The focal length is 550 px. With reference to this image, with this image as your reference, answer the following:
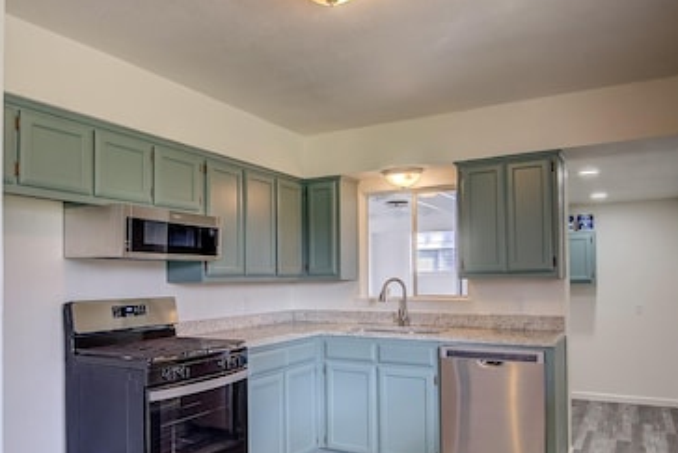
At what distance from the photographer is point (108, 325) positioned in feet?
9.78

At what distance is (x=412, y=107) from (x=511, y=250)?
4.07 ft

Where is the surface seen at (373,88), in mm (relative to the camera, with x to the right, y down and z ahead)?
(208, -884, 3702)

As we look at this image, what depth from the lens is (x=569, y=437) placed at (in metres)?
4.03

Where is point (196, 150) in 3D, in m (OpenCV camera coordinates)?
(-0.90, -0.47, 3.43)

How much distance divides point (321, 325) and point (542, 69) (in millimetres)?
2411

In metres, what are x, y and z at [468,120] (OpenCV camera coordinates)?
(0.94, -0.77, 4.26)

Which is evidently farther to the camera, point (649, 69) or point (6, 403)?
point (649, 69)

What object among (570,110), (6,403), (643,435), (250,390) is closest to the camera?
(6,403)

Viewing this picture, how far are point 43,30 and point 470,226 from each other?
294 centimetres

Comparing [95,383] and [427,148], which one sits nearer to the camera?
[95,383]

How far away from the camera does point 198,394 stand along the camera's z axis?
281 centimetres

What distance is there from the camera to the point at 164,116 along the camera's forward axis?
136 inches

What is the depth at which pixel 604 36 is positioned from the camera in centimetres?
304

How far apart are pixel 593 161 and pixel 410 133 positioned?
137 centimetres

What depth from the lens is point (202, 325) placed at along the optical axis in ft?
12.1

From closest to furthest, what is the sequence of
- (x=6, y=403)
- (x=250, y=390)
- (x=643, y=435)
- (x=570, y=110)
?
1. (x=6, y=403)
2. (x=250, y=390)
3. (x=570, y=110)
4. (x=643, y=435)

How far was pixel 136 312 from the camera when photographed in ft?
10.4

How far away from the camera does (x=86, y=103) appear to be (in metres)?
2.92

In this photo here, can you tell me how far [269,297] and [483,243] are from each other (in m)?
1.73

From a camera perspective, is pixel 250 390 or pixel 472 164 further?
pixel 472 164

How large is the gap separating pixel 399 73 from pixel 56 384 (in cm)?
265

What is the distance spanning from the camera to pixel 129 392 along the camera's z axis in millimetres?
2545
